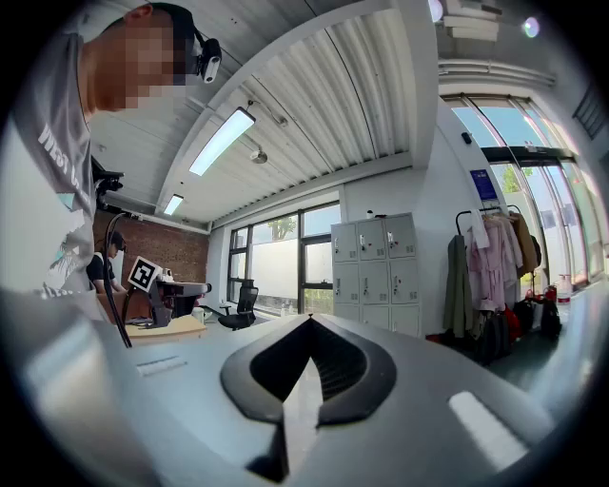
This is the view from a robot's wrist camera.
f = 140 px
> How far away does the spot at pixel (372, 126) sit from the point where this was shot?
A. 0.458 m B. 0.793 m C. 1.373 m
C
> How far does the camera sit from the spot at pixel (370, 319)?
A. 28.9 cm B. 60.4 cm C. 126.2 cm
C
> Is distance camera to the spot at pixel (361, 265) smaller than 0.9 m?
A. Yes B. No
B
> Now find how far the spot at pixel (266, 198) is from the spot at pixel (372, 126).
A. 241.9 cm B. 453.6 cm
A
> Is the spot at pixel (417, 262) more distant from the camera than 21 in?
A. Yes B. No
A
